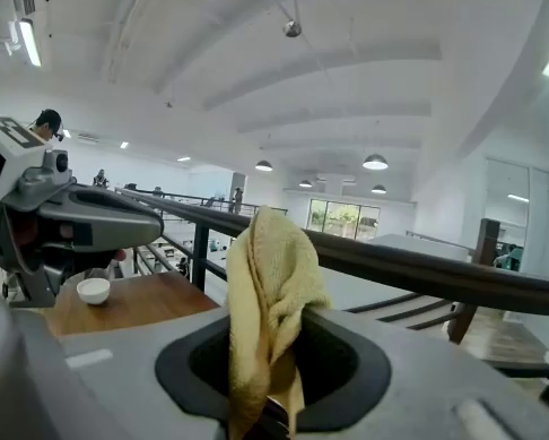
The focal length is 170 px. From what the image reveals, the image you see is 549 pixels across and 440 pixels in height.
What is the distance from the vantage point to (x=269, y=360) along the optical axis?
0.222ft

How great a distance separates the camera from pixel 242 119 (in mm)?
4576

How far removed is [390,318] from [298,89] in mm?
4147

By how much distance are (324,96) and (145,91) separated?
14.660ft

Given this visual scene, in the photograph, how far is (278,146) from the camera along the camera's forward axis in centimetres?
553.3

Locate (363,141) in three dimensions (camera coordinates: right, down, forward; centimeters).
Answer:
(251.1, -222.1, 427.1)

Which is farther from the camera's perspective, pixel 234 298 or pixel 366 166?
pixel 366 166

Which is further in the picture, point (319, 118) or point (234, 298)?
point (319, 118)

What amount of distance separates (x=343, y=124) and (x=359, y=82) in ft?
4.49

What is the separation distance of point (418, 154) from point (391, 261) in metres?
5.53

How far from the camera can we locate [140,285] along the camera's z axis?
0.49 m

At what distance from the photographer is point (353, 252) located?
343 mm

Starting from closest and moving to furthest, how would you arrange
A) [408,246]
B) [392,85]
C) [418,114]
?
[408,246], [392,85], [418,114]

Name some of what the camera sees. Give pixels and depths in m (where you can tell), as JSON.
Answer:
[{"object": "small white dish", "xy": [93, 291]}, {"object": "cloth", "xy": [271, 272], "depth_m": 0.083}]

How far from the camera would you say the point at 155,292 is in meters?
0.48

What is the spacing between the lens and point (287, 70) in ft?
8.56

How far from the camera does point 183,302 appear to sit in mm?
473

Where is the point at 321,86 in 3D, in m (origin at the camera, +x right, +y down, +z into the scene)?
(0.920, -2.653, 2.817)
